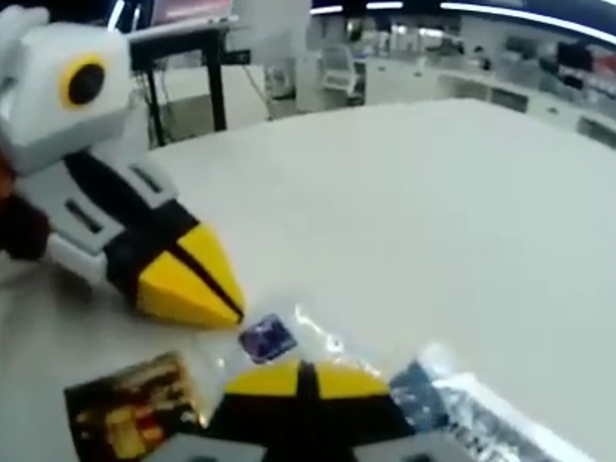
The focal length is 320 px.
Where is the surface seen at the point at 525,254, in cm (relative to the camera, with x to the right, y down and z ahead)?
(15.8, 1.8, 18.8)

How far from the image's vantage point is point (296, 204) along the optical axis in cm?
25.3

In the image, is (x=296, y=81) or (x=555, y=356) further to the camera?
(x=296, y=81)

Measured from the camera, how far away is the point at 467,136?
43.6 centimetres

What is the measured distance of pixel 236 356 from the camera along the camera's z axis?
134 mm

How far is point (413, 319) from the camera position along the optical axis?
0.492ft

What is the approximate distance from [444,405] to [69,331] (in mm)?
196

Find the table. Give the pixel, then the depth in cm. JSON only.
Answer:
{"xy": [504, 247], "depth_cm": 19.6}

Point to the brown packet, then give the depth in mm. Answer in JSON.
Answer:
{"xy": [130, 411], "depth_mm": 102}

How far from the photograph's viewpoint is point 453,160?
1.121 feet

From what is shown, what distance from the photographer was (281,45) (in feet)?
12.887

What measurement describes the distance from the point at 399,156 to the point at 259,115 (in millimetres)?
1858

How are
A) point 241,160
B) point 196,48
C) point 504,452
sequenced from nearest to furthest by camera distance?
point 504,452
point 241,160
point 196,48

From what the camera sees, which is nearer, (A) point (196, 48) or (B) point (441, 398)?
(B) point (441, 398)

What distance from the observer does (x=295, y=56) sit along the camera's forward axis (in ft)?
12.179

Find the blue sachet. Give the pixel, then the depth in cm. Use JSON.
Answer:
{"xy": [268, 338], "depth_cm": 14.3}

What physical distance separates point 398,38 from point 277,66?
2173mm

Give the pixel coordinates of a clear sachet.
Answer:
[489, 437]

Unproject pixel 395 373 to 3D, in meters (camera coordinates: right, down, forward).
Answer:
(0.038, 0.063, 0.124)

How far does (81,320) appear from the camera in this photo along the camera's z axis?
144 millimetres

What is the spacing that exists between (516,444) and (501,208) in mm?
213
